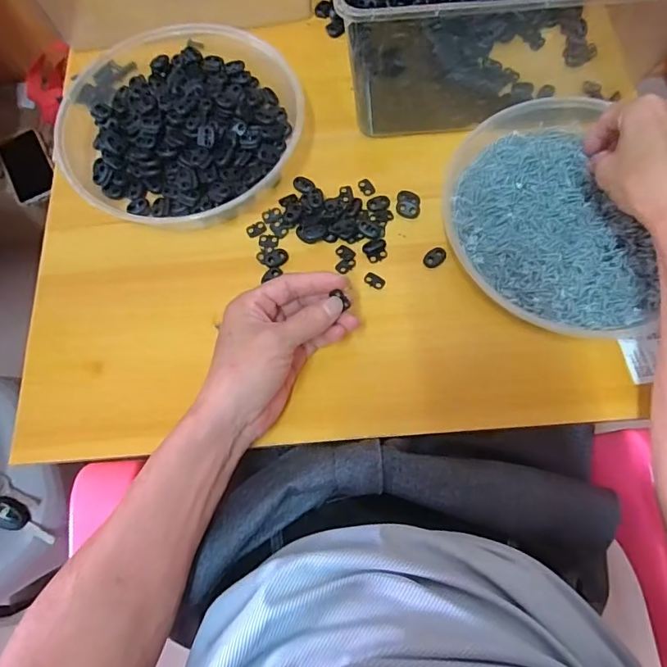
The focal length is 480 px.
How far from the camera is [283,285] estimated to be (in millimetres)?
365

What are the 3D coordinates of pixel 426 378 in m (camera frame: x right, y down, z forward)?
(0.078, 0.038, 0.397)

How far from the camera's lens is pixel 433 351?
399mm

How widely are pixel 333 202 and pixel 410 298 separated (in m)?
0.12

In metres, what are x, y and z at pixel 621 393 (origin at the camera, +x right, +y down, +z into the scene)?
(0.234, 0.049, 0.386)

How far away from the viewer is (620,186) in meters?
0.36

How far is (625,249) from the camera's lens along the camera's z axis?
41.0 cm

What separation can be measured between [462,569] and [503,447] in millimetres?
148

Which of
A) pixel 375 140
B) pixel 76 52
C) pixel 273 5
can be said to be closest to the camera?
pixel 375 140

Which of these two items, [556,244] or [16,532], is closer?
[556,244]

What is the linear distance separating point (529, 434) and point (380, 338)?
0.511 ft

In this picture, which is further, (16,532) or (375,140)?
(16,532)

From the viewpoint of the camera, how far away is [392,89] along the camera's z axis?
44.3cm

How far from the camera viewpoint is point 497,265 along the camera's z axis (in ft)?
1.34

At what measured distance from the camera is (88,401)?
40.0cm

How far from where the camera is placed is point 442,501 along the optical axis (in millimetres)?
343

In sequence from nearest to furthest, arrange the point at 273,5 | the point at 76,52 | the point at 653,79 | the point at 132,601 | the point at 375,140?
the point at 132,601 < the point at 375,140 < the point at 76,52 < the point at 273,5 < the point at 653,79

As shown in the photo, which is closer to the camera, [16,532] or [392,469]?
[392,469]

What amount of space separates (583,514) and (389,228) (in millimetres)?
285

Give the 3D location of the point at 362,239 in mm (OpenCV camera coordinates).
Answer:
(27, -86, 436)

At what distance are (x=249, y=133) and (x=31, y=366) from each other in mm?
287

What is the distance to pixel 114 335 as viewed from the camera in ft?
1.33

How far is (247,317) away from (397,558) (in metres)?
0.19
